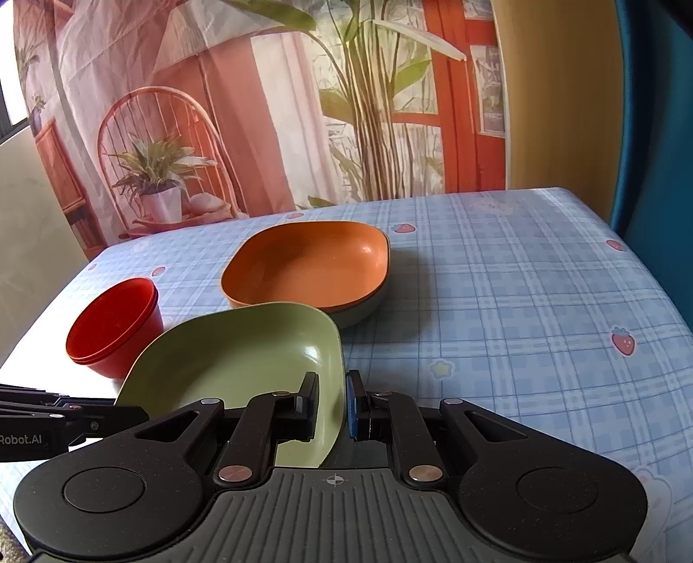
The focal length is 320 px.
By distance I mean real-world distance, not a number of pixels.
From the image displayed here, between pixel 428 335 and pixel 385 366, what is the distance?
0.04m

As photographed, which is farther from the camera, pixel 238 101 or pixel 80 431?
pixel 238 101

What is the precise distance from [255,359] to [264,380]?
0.02m

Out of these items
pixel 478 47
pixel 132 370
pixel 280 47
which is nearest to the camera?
pixel 132 370

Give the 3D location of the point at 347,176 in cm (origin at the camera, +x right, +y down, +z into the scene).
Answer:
(2.7, -22.6, 54.9)

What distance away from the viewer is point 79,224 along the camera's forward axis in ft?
2.63

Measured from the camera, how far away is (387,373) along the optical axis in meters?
0.23

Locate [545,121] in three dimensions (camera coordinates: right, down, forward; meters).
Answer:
(0.347, -0.296, 0.382)

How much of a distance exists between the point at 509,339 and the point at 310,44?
0.51 m

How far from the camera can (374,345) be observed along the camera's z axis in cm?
25.1

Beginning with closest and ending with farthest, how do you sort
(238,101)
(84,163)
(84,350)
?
(84,350)
(238,101)
(84,163)

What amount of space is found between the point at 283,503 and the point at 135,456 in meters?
0.04

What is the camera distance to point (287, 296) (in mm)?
315

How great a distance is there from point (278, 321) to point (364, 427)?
0.12 metres

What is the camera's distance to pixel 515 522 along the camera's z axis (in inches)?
1.50

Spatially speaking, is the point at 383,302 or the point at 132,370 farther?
the point at 383,302

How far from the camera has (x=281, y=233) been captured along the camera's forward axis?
35.3cm

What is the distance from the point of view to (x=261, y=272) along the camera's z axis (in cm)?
33.5

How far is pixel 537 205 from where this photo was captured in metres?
0.38

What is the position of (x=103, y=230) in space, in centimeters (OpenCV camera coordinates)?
(-70.4, -22.2, 79.5)

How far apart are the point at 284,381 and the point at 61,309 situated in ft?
1.79

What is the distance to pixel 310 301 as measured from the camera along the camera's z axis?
0.30 m

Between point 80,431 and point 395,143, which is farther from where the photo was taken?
point 395,143
